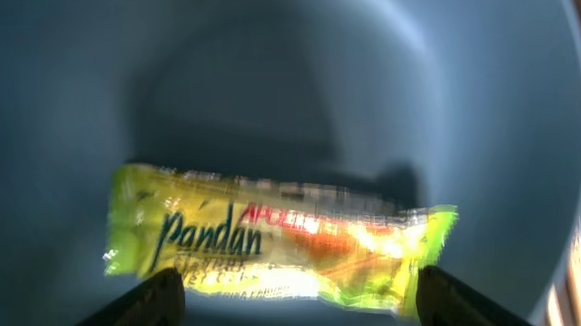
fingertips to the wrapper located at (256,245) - 3.2 cm.
